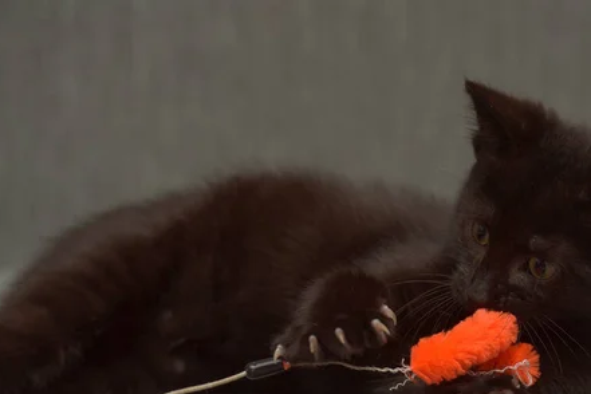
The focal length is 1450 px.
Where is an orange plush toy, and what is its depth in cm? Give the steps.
Position in the image: (476, 350)
Edges: (412, 355), (532, 347)
Apparent size = sqrt((532 - 412)^2 + (355 - 347)^2) = 120 px
True size ≈ 4.3 cm
Depth = focal length * true size / apparent size = 1450 * 4.3 / 120 = 52.0 cm
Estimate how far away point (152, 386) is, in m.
0.612
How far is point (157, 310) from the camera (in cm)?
63.1
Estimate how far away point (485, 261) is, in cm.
53.5
